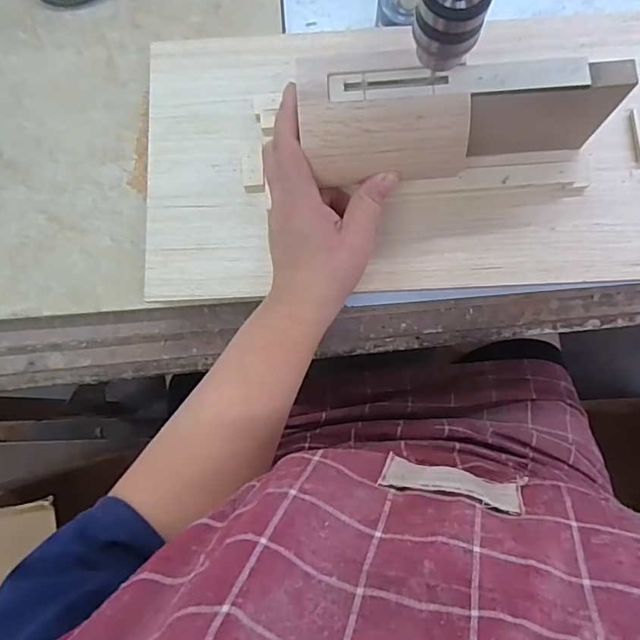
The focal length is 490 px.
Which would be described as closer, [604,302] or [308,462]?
[308,462]

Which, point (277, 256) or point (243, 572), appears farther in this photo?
point (277, 256)

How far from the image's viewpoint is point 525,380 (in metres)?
0.470

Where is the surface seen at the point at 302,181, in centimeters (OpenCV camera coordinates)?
(-1.0, -8.3, 29.1)

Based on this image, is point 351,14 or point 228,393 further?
point 351,14

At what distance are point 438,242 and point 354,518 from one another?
0.714ft

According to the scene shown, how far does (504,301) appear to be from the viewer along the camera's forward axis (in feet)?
1.274

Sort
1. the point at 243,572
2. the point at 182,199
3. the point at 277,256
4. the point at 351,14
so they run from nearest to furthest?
the point at 243,572
the point at 277,256
the point at 182,199
the point at 351,14

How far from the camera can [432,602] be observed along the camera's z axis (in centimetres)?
17.2

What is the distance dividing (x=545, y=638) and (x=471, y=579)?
2.9 cm

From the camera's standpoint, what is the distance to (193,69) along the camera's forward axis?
38.3cm

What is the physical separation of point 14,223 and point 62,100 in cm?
11.2

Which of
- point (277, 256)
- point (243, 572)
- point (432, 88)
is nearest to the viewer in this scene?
point (243, 572)

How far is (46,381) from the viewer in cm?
42.7

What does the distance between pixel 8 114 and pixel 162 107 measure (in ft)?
0.466

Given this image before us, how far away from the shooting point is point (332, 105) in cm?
28.1

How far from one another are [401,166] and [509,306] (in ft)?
0.519

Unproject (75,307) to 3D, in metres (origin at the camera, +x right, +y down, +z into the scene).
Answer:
(-0.193, -0.010, 0.389)

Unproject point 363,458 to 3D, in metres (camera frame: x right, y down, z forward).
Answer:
(0.022, 0.070, 0.250)

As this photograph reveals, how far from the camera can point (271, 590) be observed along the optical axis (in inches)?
6.54

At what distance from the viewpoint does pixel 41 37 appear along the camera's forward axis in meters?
0.422

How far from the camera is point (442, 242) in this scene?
1.171 ft

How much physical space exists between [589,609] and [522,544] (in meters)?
0.031
